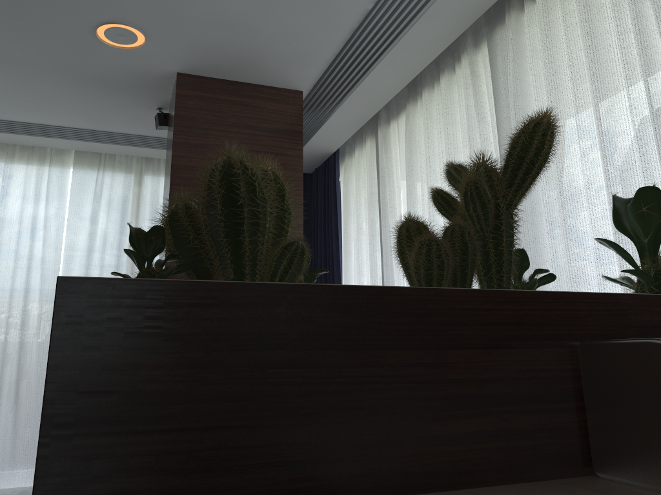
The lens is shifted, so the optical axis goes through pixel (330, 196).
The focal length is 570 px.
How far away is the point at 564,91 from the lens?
7.97ft

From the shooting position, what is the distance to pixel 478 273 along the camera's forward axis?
0.72 meters

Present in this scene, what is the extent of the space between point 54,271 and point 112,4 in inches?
98.4

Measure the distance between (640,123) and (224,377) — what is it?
198 centimetres

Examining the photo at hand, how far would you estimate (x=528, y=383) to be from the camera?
0.64 metres

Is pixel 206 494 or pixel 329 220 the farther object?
pixel 329 220

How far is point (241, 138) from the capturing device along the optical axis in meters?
3.46

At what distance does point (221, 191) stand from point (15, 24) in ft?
9.52

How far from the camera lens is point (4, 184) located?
175 inches

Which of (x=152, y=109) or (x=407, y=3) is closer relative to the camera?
(x=407, y=3)

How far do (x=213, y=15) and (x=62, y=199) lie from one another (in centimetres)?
251

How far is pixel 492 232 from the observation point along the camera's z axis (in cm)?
76

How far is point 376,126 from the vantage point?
428 centimetres

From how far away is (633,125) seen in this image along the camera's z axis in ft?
6.73

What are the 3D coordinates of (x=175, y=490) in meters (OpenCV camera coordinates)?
(-0.13, 0.25, 0.49)

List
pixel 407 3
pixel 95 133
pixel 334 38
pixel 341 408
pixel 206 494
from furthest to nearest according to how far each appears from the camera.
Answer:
pixel 95 133
pixel 334 38
pixel 407 3
pixel 341 408
pixel 206 494

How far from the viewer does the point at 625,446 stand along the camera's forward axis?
59cm

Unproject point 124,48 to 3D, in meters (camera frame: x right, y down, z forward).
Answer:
(-1.13, -0.82, 3.15)

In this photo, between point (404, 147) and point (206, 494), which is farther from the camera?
point (404, 147)

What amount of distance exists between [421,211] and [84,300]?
318cm

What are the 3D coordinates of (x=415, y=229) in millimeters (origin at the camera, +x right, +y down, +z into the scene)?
(111, 43, 748)

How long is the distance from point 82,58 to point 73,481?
3.21 metres

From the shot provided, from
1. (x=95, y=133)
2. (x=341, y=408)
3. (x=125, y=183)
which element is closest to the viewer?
(x=341, y=408)
